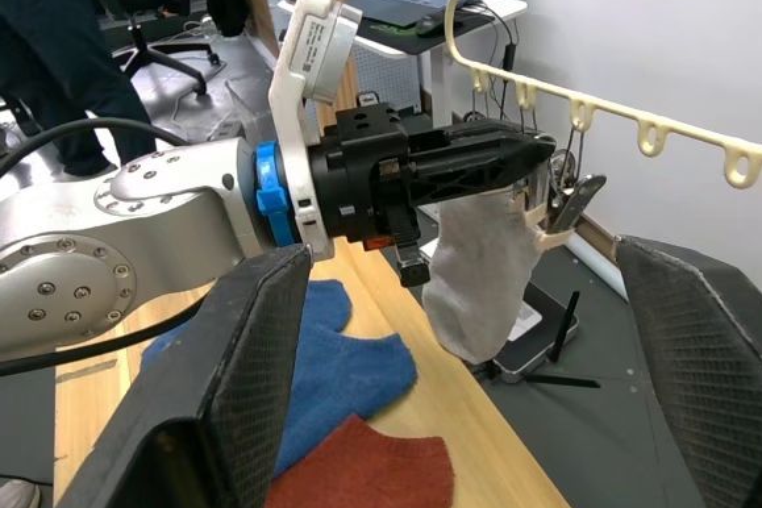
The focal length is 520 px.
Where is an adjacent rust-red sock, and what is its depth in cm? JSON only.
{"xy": [363, 474], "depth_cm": 34.6}
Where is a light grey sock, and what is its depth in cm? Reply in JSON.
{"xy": [487, 255], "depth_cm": 30.0}
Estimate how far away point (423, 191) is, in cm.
22.9
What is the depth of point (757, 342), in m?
0.065
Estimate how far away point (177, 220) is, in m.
0.202
